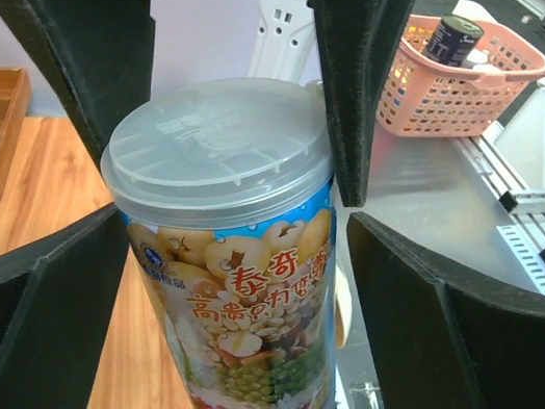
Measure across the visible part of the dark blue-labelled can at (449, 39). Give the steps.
True size ≈ 7.0 cm
Edge pixels: (434, 30), (470, 51)
Size in the image = √((470 - 434)² + (51 - 30)²) = 42 px
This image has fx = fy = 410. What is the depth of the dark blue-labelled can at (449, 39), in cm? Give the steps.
Distance from the camera = focal length × true size / size in the image = 410 × 7.0 / 42 = 68.3 cm
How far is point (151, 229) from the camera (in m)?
0.10
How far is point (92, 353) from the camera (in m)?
0.12
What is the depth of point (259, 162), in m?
0.09
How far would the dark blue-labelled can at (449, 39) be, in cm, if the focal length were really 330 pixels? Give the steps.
Distance from the camera = focal length × true size / size in the image = 330 × 7.0 / 42 = 55.0 cm
